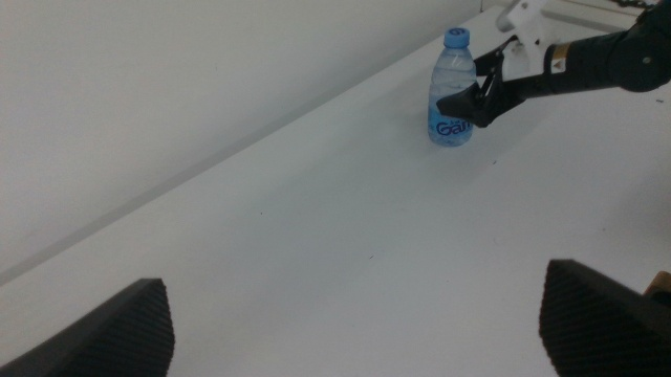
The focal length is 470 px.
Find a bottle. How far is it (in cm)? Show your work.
Position in the image: (451, 88)
Edge pixels: (448, 146), (456, 27)
Apparent size = √((456 - 448)² + (146 - 27)²) = 119 px
Actual size ≈ 15.7 cm
Depth = focal length × actual size / apparent size = 470 × 15.7 / 119 = 62.0 cm
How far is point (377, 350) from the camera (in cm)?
46.9
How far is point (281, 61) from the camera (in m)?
0.745
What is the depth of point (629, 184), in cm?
58.3
